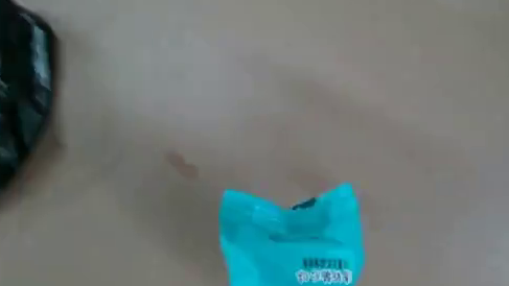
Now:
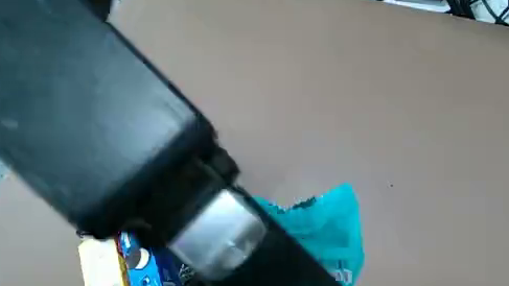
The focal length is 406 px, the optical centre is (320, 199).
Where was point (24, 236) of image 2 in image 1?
out of view
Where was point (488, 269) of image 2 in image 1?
[294, 117]
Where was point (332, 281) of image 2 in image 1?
moved
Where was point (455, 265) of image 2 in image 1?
[266, 113]
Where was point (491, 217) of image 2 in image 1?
[303, 68]
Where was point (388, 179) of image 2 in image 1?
[213, 27]
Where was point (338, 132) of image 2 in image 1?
out of view
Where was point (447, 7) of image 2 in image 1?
out of view
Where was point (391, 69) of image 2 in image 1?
out of view
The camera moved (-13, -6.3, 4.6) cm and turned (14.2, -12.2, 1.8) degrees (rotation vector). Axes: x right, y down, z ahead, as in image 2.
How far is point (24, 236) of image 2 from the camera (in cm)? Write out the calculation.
Match in image 1: out of view, so can't triangulate
Depth ≈ 91.4 cm
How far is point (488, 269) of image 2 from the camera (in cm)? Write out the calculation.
Match in image 1: (294, 117)
Lens distortion: small
Without the rotation = (294, 117) rotated by (-14.2, 12.2, -1.8) degrees = (380, 218)
Disparity in x = 380 - 488 = -108 px
Pixels from centre = 380 - 320 = 60 px
Depth = (focal length × move right - pixels from centre × move ahead) / disparity = (406 × (-13) - 60 × 4.6) / (-108) = (-5278 - 276) / (-108) = -5554 / (-108) = 51.4 cm
